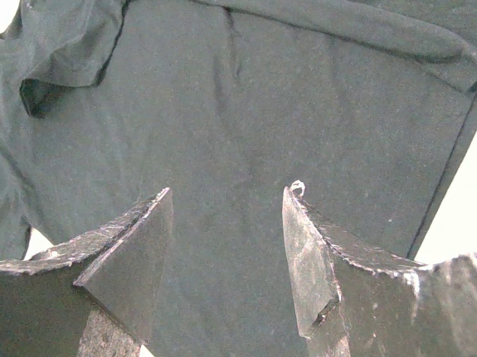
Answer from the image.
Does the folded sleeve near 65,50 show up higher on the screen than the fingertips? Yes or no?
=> yes
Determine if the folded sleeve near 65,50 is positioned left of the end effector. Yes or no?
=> yes
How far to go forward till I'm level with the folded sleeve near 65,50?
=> about 33.1 cm
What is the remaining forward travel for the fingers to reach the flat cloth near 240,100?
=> about 17.4 cm
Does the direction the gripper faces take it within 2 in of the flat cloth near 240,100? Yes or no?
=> no
